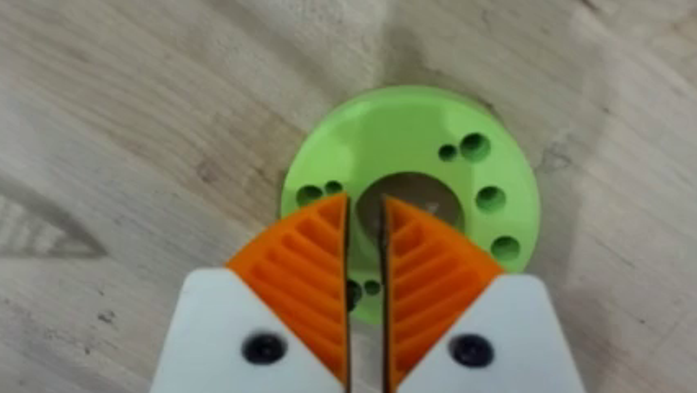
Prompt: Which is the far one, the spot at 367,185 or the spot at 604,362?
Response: The spot at 604,362

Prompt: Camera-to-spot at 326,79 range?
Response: ~21 cm

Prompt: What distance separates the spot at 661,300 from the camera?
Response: ~23 cm

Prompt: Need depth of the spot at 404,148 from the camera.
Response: ~21 cm

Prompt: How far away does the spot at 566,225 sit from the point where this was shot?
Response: ~22 cm

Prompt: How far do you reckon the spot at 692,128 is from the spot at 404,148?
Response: ~10 cm

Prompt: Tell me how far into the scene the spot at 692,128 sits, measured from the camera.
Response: ~20 cm

